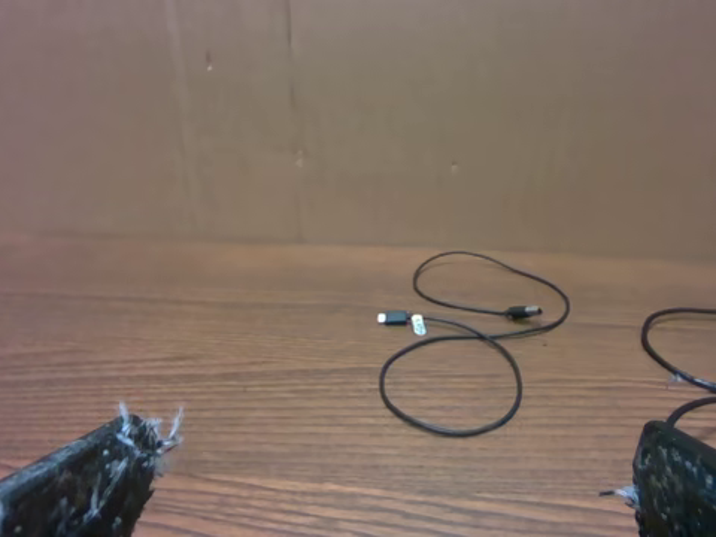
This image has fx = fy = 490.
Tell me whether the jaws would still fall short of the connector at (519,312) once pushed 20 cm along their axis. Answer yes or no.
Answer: yes
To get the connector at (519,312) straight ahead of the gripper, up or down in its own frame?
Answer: down
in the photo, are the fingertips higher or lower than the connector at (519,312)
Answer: lower
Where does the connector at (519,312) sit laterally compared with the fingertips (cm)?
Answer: 11.2 right
